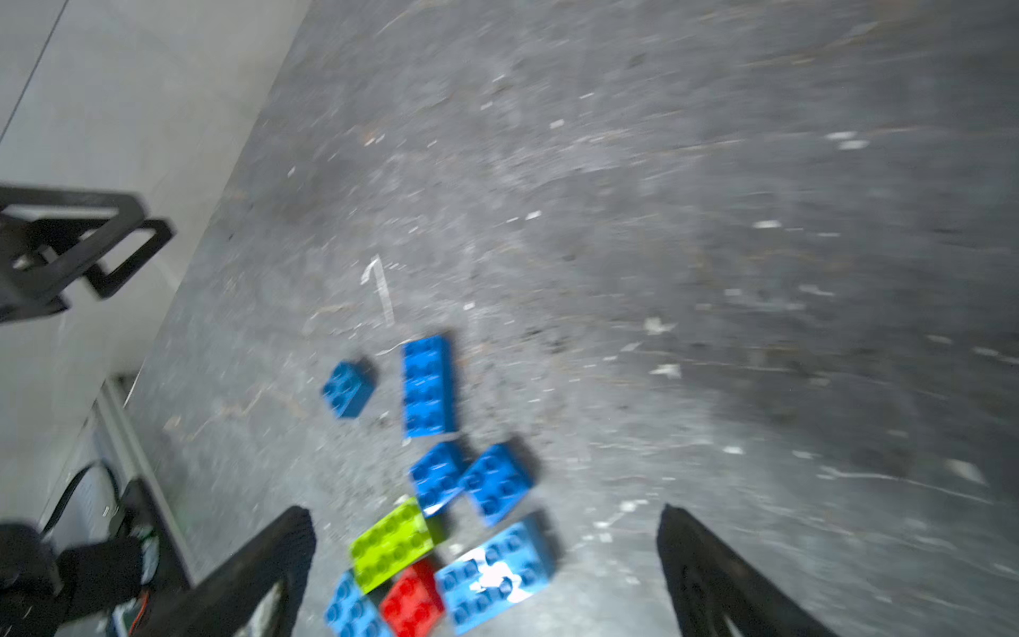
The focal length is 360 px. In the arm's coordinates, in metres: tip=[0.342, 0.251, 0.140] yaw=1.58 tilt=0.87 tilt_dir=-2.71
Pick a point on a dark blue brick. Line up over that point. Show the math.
Dark blue brick: at (348, 390)
Where the gripper would land: (591, 479)
Offset right in the image ≈ -0.180 m
Offset up in the image ≈ 0.054 m
Image right, in the arm's axes = (cos(yaw), sin(yaw)) = (cos(1.58), sin(1.58)) = (-0.009, 1.000)
Image up, in the arm's axes = (-sin(yaw), cos(yaw)) = (-1.000, -0.009)
Move = offset right × image right + offset up × image up = -0.180 × (-0.009, 1.000) + 0.054 × (-1.000, -0.009) = (-0.052, -0.180) m
New position = tip + move = (0.342, 0.251) + (-0.052, -0.180) = (0.290, 0.071) m
Length of the move = √((-0.052)² + (-0.180)²) = 0.187 m
Lined up before the move (within 0.02 m)? 0.187 ≥ 0.02, so no
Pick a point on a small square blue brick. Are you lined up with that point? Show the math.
Small square blue brick: at (497, 483)
Where the gripper would land: (591, 479)
Offset right in the image ≈ -0.053 m
Offset up in the image ≈ -0.004 m
Image right, in the arm's axes = (cos(yaw), sin(yaw)) = (cos(1.58), sin(1.58)) = (-0.009, 1.000)
Image up, in the arm's axes = (-sin(yaw), cos(yaw)) = (-1.000, -0.009)
Move = offset right × image right + offset up × image up = -0.053 × (-0.009, 1.000) + (-0.004) × (-1.000, -0.009) = (0.004, -0.053) m
New position = tip + move = (0.342, 0.251) + (0.004, -0.053) = (0.346, 0.198) m
Length of the move = √(0.004² + (-0.053)²) = 0.053 m
Lined up (within 0.02 m)? 0.053 ≥ 0.02, so no
